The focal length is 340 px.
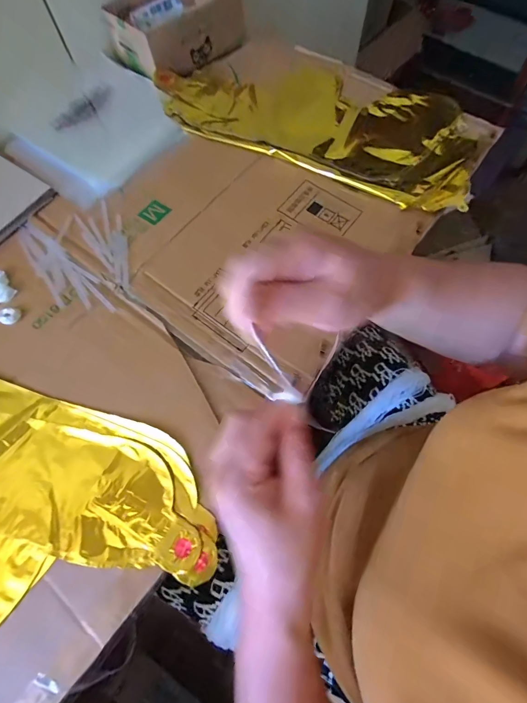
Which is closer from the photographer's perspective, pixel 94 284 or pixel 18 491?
pixel 18 491

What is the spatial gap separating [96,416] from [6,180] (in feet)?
1.71

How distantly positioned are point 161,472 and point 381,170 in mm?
455

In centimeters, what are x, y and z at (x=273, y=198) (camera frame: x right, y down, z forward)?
(1.3, -20.0, 44.9)

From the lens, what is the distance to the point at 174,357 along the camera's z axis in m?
0.37

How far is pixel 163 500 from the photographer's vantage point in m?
0.31

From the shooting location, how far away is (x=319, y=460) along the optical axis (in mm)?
536

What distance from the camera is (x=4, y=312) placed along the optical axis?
38.8cm

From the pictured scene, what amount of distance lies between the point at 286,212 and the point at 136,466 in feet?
1.15

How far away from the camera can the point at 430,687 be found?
0.15 m

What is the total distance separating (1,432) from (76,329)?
0.415ft

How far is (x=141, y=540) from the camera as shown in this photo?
29.5 centimetres

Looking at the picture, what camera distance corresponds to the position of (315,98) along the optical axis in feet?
1.80

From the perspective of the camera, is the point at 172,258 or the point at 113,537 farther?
the point at 172,258

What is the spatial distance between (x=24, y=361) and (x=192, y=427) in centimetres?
20.5

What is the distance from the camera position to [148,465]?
0.32 metres

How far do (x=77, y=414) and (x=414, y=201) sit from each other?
0.47 meters

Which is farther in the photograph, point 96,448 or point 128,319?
point 128,319

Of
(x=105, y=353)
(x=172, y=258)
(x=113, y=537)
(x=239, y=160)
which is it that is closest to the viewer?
(x=113, y=537)

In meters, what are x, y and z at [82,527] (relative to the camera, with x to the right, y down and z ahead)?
(-0.165, 0.160, 0.303)

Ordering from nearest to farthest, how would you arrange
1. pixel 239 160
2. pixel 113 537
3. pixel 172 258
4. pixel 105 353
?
pixel 113 537, pixel 105 353, pixel 172 258, pixel 239 160

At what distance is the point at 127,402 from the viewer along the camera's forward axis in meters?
0.35

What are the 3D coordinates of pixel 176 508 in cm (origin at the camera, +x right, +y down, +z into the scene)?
(-8.0, 14.4, 30.6)
